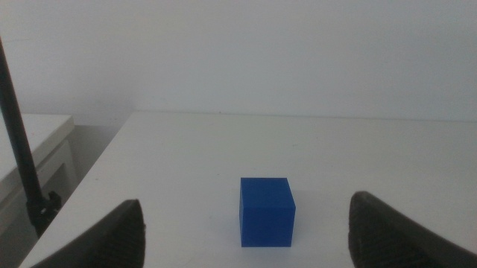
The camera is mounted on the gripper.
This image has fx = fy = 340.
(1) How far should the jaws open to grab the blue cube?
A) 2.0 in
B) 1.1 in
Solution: A
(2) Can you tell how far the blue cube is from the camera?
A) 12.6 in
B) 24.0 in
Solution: A
